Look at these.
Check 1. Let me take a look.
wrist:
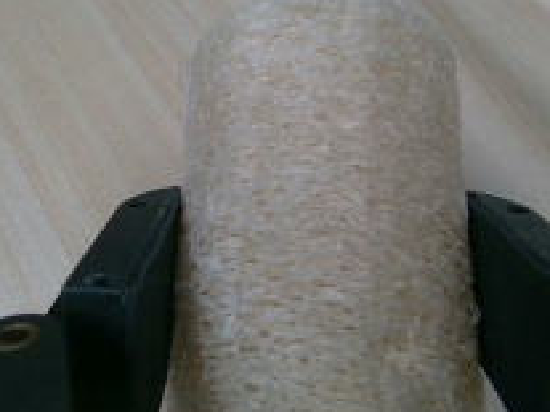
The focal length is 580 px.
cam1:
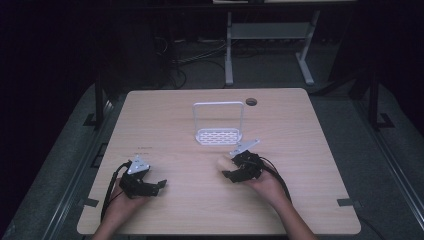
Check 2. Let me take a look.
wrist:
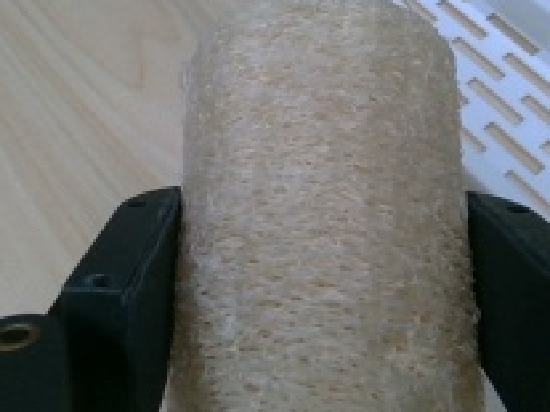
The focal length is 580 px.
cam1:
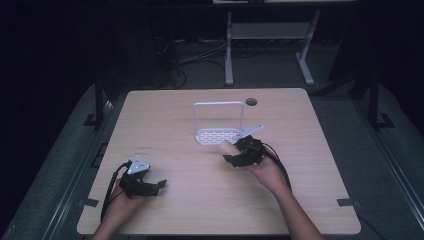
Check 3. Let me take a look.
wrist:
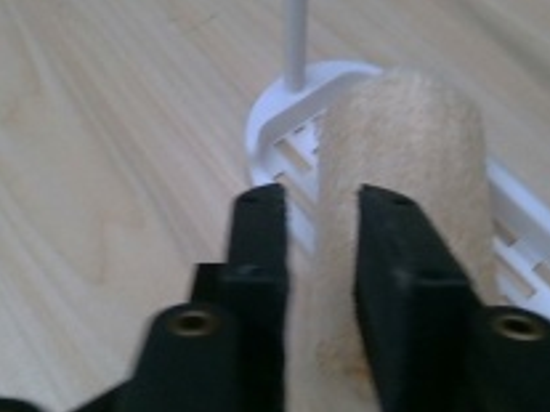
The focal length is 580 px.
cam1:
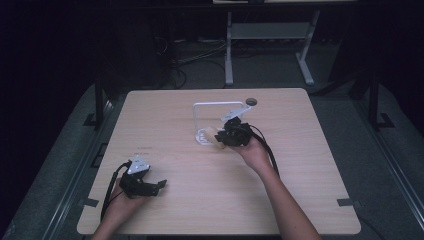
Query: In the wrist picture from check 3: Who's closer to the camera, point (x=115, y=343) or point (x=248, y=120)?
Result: Point (x=115, y=343), I think.
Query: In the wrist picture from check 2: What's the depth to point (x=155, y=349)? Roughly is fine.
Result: 8 centimetres from the camera.
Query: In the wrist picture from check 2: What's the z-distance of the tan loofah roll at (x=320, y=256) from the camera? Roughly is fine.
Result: Somewhere near 7 centimetres.
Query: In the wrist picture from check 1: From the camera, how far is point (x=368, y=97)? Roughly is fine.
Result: Roughly 7 centimetres from the viewpoint.
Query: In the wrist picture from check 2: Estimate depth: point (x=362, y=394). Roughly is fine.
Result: Depth: 6 centimetres.
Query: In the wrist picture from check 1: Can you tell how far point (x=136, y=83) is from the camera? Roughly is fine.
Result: Roughly 15 centimetres.
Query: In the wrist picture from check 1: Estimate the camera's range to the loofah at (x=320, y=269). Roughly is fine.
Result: Approximately 7 centimetres.
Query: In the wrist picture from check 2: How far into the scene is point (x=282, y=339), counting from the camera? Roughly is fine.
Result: I'd say 7 centimetres.
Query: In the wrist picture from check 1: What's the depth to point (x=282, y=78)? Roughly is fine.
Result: It's about 8 centimetres away.
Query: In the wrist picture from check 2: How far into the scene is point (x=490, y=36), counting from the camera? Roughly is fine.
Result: The camera is 20 centimetres from point (x=490, y=36).
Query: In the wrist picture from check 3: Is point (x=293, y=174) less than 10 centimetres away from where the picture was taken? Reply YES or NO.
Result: NO.
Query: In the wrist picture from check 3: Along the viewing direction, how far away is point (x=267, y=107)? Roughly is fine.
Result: 21 centimetres from the camera.
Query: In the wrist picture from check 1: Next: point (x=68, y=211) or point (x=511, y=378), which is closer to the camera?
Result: Point (x=511, y=378) is closest.
